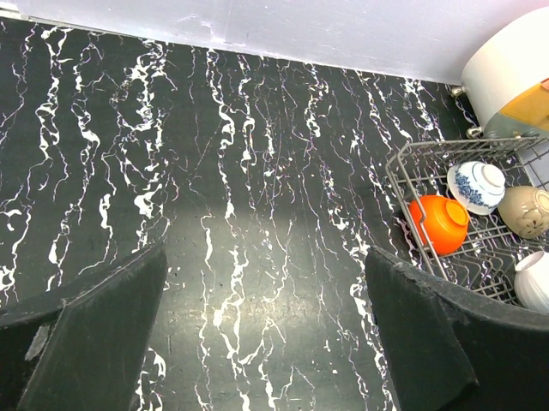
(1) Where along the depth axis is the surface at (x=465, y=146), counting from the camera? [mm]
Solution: Approximately 733 mm
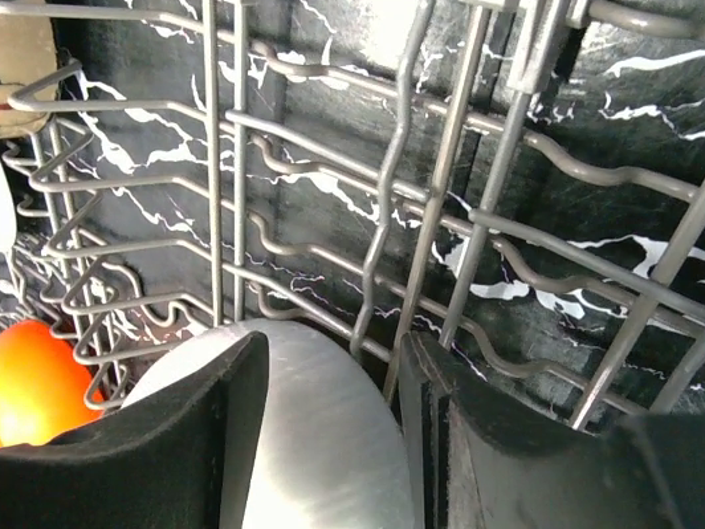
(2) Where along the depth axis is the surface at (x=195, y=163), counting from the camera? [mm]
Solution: Approximately 203 mm
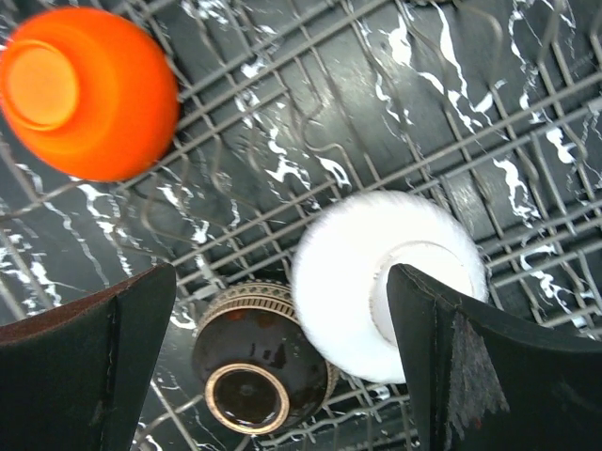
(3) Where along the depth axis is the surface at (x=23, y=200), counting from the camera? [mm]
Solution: Approximately 306 mm
